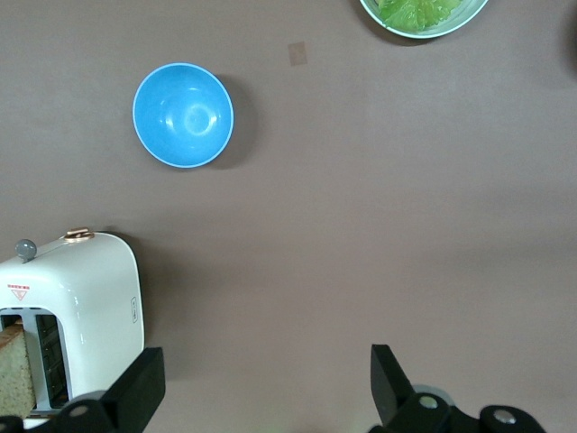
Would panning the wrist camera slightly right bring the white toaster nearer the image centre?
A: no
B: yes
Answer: A: no
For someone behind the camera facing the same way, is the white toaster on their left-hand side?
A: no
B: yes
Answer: B: yes
